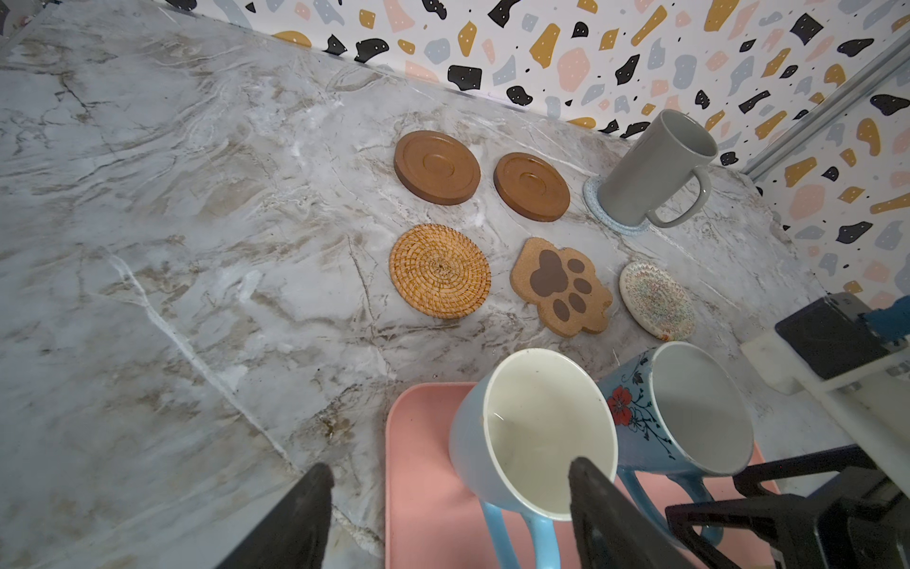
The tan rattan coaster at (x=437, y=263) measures 10.4 centimeters across.
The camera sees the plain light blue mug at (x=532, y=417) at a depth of 23.9 centimeters.
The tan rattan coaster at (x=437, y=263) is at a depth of 32.6 centimeters.
